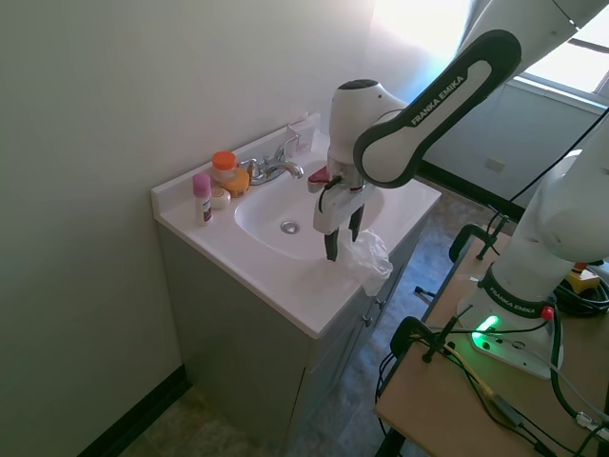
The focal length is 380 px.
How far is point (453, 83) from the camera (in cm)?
48.2
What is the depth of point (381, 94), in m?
0.61
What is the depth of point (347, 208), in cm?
73.2
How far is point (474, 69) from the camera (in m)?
0.47
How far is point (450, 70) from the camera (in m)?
0.48
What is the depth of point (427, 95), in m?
0.50
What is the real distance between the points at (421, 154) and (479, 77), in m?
0.12
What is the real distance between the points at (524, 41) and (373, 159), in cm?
23.0
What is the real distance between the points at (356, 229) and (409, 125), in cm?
34.8
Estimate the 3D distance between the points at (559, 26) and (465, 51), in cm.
10.7
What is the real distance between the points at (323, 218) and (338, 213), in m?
0.04
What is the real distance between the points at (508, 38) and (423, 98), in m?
0.11
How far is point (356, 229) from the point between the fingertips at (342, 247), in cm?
5.0
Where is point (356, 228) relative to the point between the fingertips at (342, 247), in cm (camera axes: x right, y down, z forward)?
3.2, -4.2, 0.5
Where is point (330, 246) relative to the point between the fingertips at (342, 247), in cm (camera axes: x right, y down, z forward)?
-2.9, -0.5, -5.6
